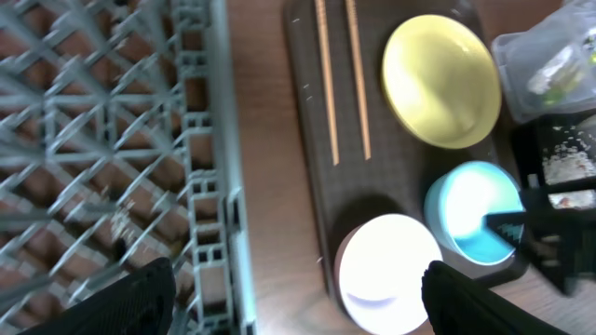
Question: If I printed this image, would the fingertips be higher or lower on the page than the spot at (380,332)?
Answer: Higher.

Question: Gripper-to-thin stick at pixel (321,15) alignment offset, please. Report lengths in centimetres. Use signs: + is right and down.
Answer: (2.7, -7.8)

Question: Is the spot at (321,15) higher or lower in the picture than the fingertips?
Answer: Higher.

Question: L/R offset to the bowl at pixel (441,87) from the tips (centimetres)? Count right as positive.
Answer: 19.4

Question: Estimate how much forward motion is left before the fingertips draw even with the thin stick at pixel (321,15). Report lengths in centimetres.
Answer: 35.3

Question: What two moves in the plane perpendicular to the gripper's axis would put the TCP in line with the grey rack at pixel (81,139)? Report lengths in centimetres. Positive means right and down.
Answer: (-20.2, 2.6)

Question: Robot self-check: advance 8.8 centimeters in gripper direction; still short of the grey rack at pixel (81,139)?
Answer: Yep.

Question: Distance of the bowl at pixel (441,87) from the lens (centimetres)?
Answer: 41.3

